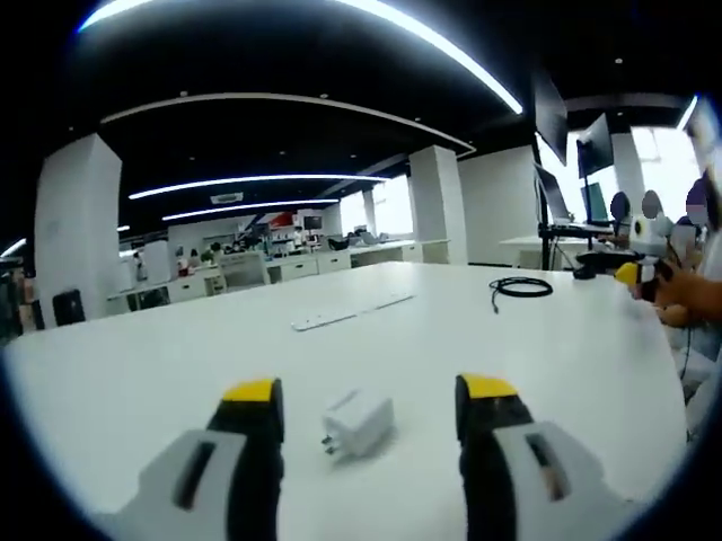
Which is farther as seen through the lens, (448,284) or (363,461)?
(448,284)

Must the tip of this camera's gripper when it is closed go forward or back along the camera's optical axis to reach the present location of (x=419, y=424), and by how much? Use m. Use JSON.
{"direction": "forward", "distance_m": 0.045}

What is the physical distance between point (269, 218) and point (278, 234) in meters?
0.73

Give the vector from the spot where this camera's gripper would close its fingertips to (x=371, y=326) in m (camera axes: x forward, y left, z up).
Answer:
(0.299, -0.014, -0.053)

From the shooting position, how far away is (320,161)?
455.4 cm

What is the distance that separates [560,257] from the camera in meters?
1.71

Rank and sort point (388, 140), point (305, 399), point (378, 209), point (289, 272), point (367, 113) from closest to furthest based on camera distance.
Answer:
point (305, 399) → point (289, 272) → point (367, 113) → point (388, 140) → point (378, 209)

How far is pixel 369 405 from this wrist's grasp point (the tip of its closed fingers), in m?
0.06

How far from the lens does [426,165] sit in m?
4.20

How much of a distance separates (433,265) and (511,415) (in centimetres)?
103.0

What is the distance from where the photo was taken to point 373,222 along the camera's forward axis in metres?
5.89

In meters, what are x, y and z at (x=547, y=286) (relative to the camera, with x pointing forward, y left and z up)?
(0.463, -0.455, -0.044)

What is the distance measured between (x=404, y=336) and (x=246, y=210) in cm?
651.7

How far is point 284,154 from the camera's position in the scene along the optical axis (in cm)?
390.0

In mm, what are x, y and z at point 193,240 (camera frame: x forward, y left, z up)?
(5237, 4703, 779)

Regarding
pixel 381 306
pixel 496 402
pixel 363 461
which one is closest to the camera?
pixel 496 402

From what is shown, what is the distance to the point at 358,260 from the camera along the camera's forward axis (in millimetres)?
3635

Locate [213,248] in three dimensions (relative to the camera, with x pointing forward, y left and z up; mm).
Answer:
(4964, 3711, 504)

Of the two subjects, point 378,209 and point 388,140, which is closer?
point 388,140

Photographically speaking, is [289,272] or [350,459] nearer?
[350,459]

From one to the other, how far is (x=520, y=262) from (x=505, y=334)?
223.2cm

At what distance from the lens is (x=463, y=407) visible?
8.2cm

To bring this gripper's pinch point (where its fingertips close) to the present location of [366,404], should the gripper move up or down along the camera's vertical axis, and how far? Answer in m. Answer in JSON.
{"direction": "down", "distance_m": 0.053}

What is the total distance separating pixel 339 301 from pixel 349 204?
5.55 m

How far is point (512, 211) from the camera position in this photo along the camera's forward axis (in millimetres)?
4124

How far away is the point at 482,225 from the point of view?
478.7 centimetres

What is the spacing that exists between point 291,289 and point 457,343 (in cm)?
69.1
